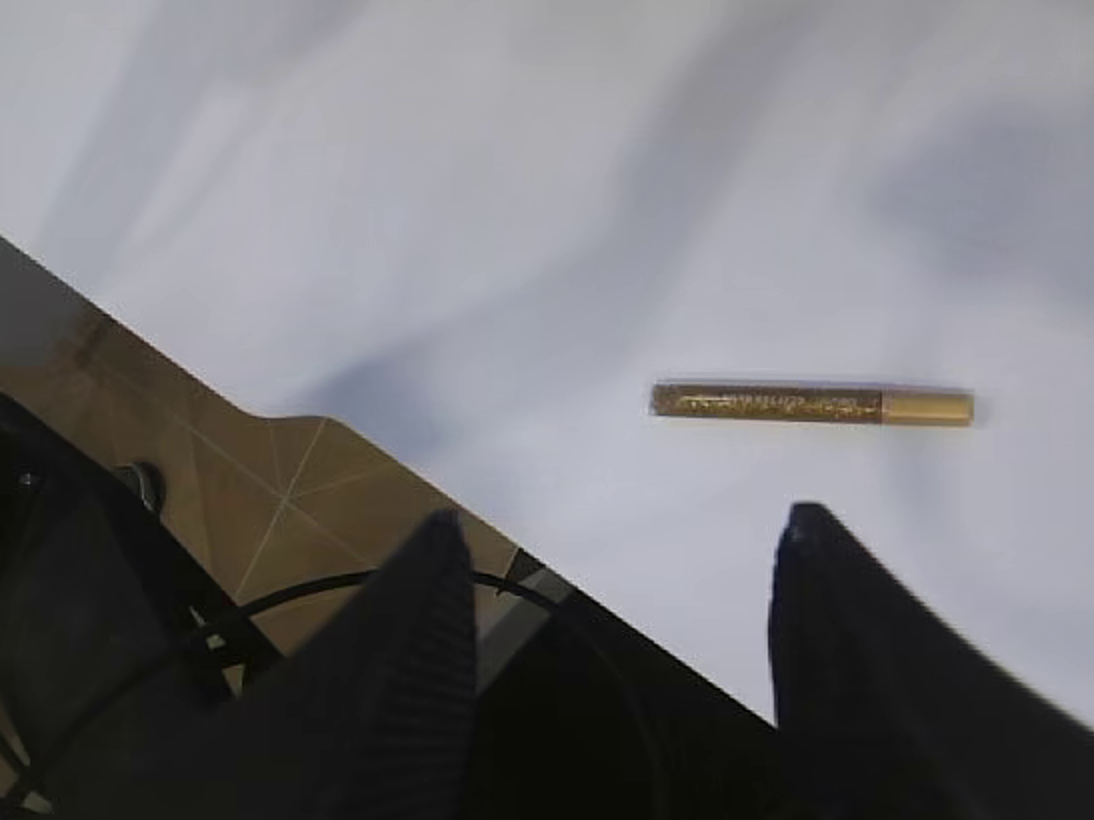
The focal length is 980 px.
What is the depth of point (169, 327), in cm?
55.0
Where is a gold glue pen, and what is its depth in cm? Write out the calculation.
Position in the image: (813, 403)
Edge pixels: (651, 397), (975, 408)
Apparent size = √((975 - 651)² + (408 - 397)²) = 324 px
True size ≈ 13.1 cm
Depth = focal length · true size / apparent size = 980 · 13.1 / 324 = 39.6 cm
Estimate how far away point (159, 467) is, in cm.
158.7
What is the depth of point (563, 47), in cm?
46.9
